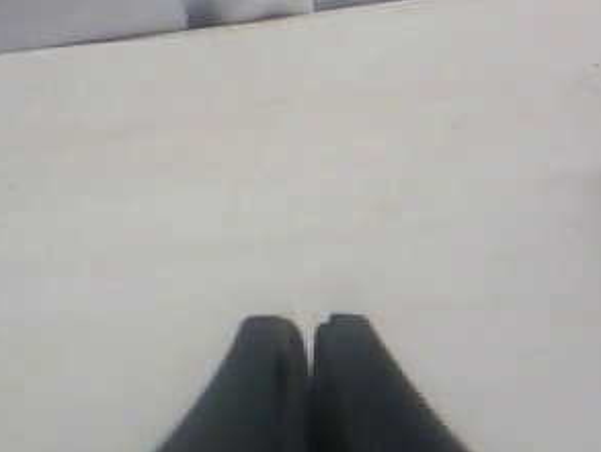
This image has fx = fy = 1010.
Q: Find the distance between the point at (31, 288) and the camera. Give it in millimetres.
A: 463
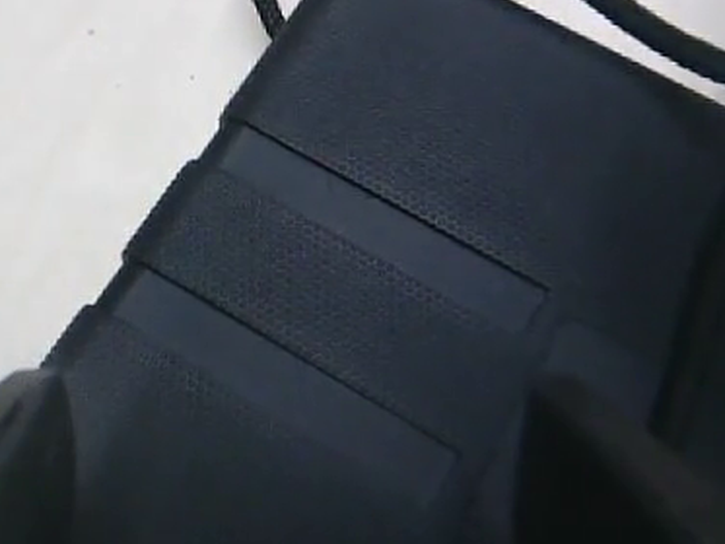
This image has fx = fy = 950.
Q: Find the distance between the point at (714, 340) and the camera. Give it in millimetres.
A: 192
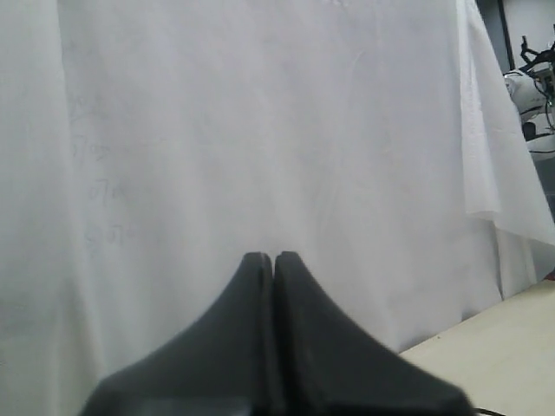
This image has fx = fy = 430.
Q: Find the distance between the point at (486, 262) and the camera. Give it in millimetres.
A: 1128
